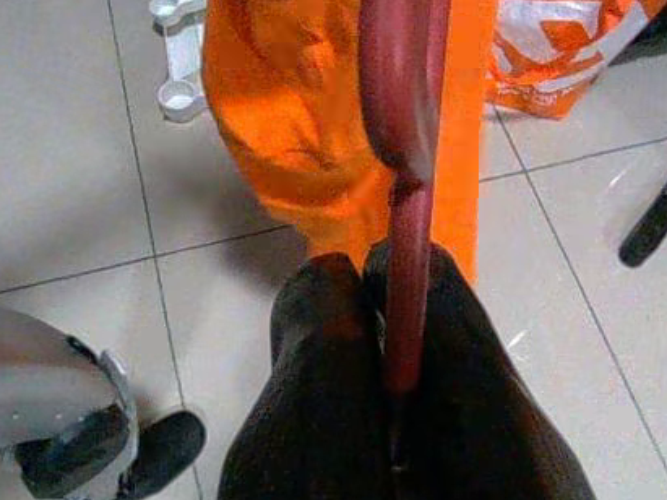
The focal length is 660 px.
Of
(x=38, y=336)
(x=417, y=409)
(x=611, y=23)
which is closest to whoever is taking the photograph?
(x=417, y=409)

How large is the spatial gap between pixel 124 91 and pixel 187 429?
0.533 metres

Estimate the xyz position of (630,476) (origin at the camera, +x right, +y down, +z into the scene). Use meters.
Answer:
(0.336, 0.257, 0.749)

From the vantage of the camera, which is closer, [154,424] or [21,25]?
[154,424]

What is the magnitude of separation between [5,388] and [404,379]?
352 mm

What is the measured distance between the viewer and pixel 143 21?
1.059 m

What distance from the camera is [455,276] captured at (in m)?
0.086

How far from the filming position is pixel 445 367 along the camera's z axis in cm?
6.8

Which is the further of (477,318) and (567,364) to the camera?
(567,364)

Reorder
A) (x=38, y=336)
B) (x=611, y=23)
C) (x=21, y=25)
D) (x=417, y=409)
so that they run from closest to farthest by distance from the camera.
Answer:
(x=417, y=409)
(x=38, y=336)
(x=611, y=23)
(x=21, y=25)

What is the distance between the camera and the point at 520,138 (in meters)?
0.953

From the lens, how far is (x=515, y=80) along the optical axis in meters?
0.890

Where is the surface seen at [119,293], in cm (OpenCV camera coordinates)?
(-28.8, 5.8, 86.8)

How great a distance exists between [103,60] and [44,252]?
0.335 metres

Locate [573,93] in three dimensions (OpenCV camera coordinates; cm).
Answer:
(33.5, -21.9, 91.9)

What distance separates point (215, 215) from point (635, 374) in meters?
0.583

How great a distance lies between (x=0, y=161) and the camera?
942 mm

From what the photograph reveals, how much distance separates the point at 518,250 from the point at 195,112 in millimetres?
514

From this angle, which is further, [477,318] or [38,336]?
[38,336]

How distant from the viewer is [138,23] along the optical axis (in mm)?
1057

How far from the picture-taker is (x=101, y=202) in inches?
36.37

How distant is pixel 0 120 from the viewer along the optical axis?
0.972m

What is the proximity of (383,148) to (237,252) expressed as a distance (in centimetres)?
84.6
